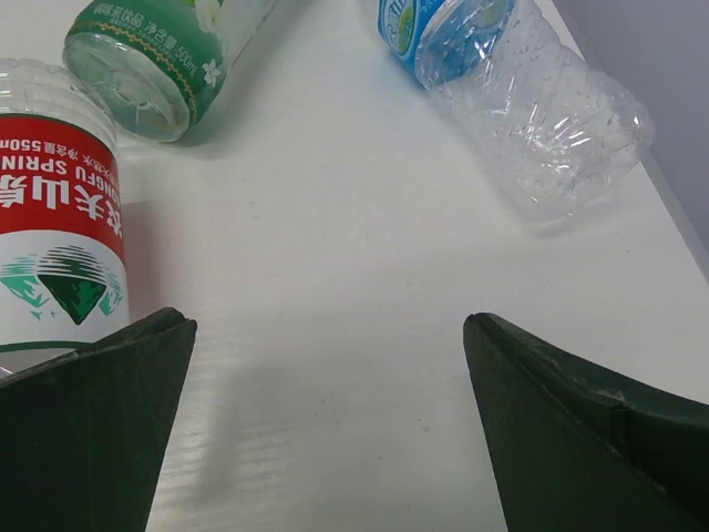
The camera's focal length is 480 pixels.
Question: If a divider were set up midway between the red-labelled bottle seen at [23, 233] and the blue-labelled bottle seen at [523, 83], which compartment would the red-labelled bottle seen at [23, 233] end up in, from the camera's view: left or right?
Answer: left

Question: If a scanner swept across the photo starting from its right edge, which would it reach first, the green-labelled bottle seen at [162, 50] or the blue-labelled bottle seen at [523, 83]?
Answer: the blue-labelled bottle

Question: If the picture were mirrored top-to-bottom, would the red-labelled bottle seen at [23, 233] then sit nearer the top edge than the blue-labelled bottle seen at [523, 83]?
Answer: yes

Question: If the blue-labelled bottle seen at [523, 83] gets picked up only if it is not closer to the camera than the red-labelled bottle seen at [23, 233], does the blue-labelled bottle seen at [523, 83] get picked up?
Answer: yes

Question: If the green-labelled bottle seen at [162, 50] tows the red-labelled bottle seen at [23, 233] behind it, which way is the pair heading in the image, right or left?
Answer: right

